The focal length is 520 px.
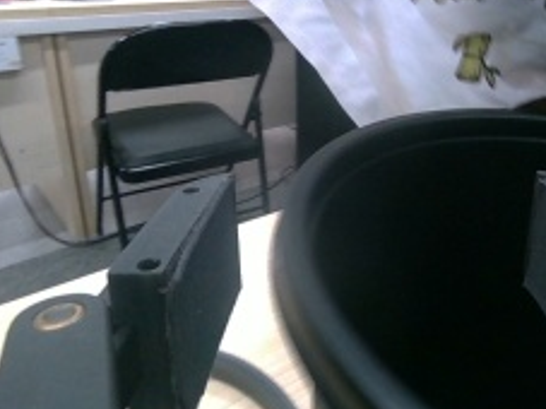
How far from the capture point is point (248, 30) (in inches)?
50.98

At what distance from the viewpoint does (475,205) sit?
9.14 inches

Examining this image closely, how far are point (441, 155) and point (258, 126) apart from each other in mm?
1400

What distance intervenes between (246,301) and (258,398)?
0.126 meters

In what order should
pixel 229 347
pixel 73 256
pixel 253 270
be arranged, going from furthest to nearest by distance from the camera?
pixel 73 256, pixel 253 270, pixel 229 347

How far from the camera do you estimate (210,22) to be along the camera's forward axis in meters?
1.236

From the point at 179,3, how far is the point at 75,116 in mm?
461

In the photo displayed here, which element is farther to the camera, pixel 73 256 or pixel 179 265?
pixel 73 256

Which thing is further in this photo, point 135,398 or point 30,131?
point 30,131

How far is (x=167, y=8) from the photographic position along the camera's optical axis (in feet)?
5.185

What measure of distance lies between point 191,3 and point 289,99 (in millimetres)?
539

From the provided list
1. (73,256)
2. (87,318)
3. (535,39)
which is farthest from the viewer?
(73,256)

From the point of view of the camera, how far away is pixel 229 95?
5.922 ft

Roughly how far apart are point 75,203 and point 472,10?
1656 millimetres

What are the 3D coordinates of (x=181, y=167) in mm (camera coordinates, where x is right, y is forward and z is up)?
(-239, 1434, 102)

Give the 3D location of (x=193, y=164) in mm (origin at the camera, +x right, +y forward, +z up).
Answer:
(-210, 1448, 109)

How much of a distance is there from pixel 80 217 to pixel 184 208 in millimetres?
1775

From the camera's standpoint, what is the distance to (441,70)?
0.258 meters

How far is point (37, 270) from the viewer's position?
5.521ft

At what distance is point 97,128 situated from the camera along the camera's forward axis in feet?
4.504

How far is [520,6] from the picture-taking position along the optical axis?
9.14 inches

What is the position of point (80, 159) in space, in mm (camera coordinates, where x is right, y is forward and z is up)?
(-586, 1683, 140)
